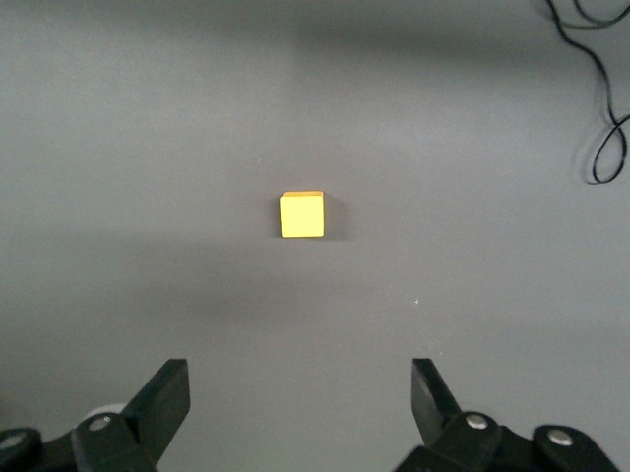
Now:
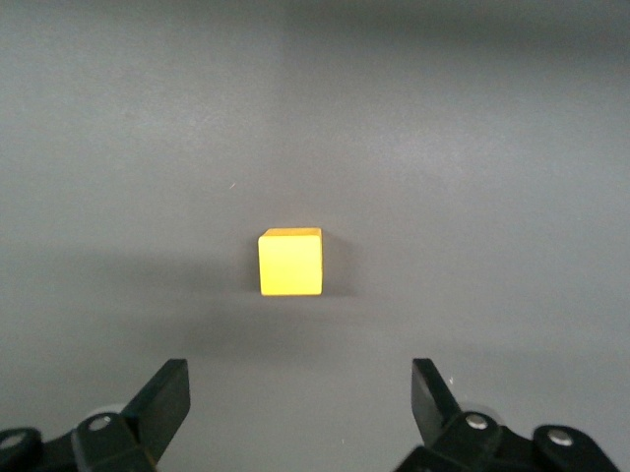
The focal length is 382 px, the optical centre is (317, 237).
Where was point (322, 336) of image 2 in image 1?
[322, 268]
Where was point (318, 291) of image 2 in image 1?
[321, 234]
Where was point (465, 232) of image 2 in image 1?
[425, 194]
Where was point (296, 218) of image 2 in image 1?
[305, 184]
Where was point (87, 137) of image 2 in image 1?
[154, 124]
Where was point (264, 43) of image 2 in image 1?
[282, 56]
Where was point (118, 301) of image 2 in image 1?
[177, 242]
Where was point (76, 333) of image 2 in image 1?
[147, 265]
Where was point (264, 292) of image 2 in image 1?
[283, 233]
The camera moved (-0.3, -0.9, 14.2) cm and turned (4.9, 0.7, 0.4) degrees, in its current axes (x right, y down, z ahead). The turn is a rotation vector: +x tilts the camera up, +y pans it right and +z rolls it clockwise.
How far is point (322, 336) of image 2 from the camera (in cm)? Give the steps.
In image 1: (322, 268)
Lens distortion: small
Corrected for the turn = (322, 268) rotated by (-4.9, -0.7, -0.4) degrees = (318, 301)
Parallax in y = 301 - 336 = -35 px
Pixels from centre = 301 - 237 = 64 px
Depth = (focal length * move down - pixels from centre * move ahead) / parallax = (382 * (-0.9) - 64 * 14.2) / (-35) = (-343.8 - 908.8) / (-35) = -1252.6 / (-35) = 35.8 cm
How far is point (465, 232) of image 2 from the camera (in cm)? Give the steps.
In image 1: (425, 194)
Lens distortion: small
Corrected for the turn = (425, 194) rotated by (-4.9, -0.7, -0.4) degrees = (419, 226)
Parallax in x = 419 - 465 = -46 px
Pixels from centre = 419 - 317 = 102 px
Depth = (focal length * move right - pixels from centre * move ahead) / parallax = (382 * (-0.3) - 102 * 14.2) / (-46) = (-114.6 - 1448.4) / (-46) = -1563 / (-46) = 34.0 cm
